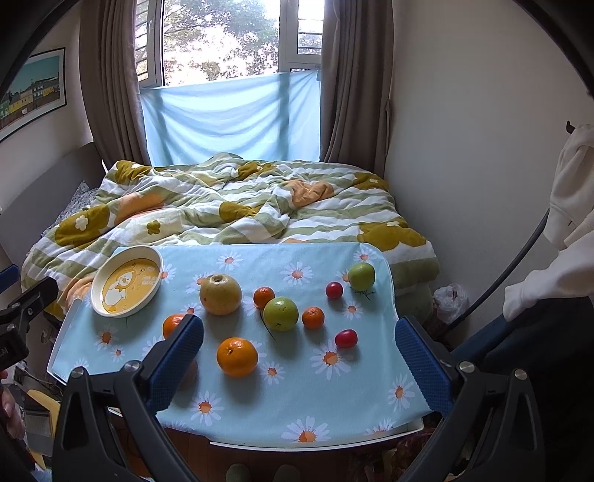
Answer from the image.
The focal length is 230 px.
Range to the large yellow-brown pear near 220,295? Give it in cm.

about 34.1 cm

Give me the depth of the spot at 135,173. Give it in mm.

about 940 mm

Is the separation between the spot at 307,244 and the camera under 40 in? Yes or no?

yes

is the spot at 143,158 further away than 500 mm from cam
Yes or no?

yes

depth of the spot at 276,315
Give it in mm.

about 330 mm

